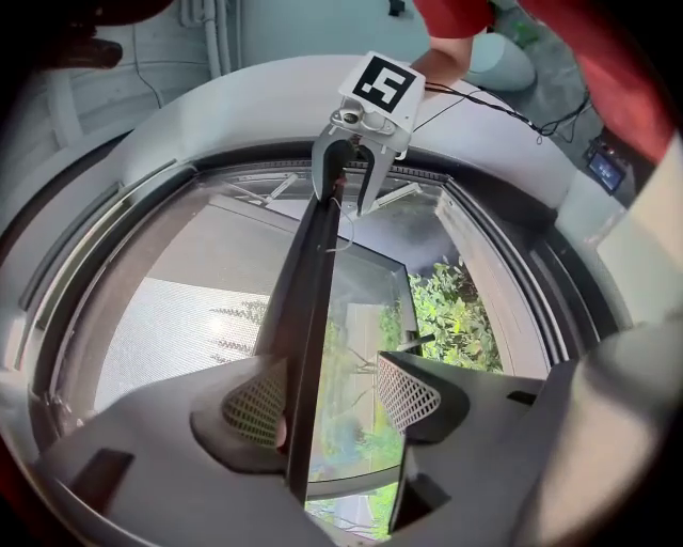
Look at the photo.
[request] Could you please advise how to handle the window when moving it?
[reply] Move it slowly and keep fingers clear of the frame.
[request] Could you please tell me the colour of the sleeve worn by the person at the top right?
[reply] Red.
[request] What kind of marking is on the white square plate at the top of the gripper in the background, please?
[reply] A black-and-white square fiducial marker.
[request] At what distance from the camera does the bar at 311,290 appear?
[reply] 11.7cm.
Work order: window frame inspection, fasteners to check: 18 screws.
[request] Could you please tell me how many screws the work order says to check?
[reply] The work order says to check 18 screws.
